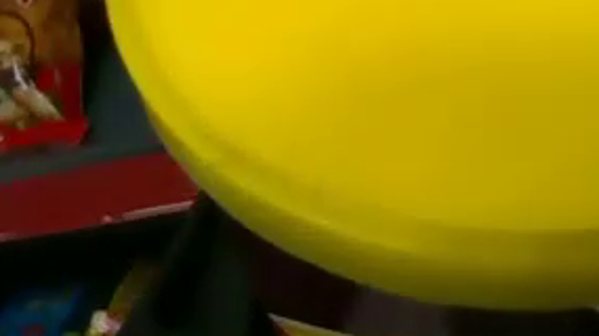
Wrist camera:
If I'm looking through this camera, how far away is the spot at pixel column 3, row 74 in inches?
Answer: 19.7
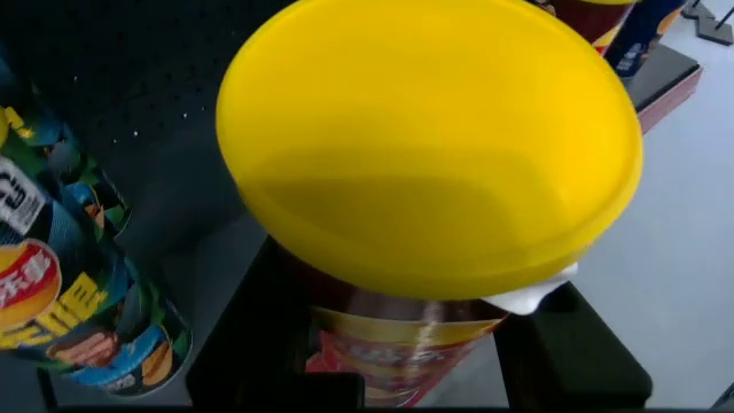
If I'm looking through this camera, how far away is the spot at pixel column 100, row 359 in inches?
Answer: 7.9
